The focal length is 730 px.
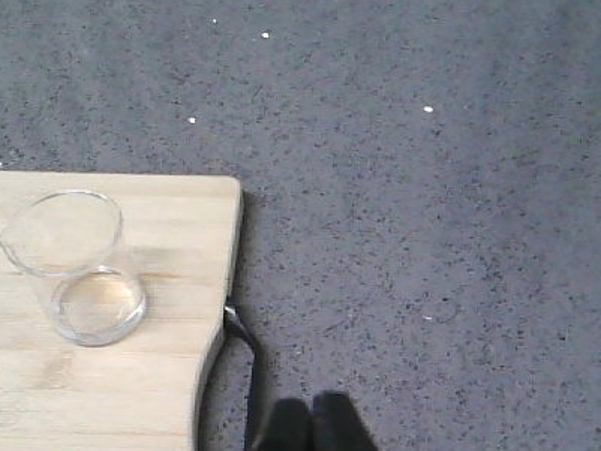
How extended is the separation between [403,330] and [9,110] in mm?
299

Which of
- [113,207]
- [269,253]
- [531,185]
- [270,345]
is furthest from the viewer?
[531,185]

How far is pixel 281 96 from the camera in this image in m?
0.490

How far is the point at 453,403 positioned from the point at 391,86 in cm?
23.5

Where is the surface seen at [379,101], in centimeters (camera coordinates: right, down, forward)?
(5.2, -8.2, 48.5)

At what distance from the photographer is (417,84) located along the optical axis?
0.494m

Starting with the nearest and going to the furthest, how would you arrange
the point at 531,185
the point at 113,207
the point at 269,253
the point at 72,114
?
the point at 113,207
the point at 269,253
the point at 531,185
the point at 72,114

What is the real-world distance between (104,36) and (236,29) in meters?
0.094

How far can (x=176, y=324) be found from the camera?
352 mm

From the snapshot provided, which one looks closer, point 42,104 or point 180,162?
point 180,162

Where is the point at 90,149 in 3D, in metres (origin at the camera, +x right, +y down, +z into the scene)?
(-0.130, -0.047, 0.462)

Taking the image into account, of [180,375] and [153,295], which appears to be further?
[153,295]

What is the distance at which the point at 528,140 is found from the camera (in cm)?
45.6

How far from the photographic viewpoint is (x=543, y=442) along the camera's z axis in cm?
32.6

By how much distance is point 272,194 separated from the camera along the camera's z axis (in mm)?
432

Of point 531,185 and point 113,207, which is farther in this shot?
point 531,185

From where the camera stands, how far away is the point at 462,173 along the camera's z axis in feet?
1.440

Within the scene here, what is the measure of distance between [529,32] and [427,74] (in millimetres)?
89

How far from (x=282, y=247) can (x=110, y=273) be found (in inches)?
4.26

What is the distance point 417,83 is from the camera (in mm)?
496

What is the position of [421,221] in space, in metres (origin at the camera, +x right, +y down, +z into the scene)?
(0.069, -0.003, 0.415)

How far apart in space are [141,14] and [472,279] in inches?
12.87

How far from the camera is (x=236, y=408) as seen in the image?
342mm
